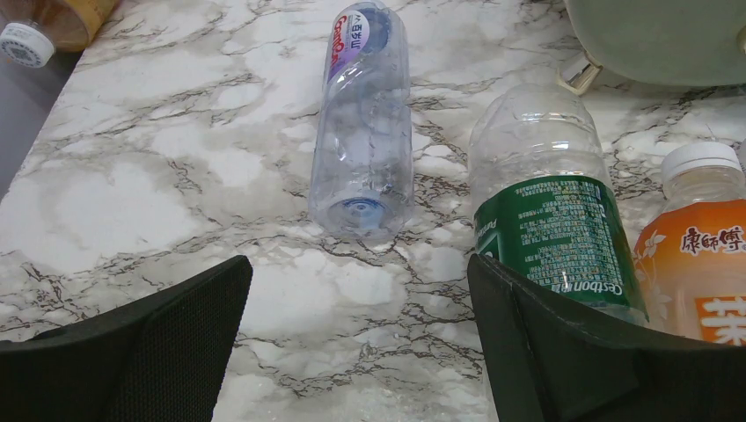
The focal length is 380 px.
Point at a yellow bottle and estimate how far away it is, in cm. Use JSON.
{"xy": [53, 25], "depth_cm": 31.7}
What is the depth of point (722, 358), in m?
0.043
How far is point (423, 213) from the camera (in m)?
0.229
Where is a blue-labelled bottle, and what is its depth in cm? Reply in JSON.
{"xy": [361, 197], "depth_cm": 19.0}
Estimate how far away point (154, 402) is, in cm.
8.5
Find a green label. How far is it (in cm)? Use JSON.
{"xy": [547, 224], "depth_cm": 14.7}
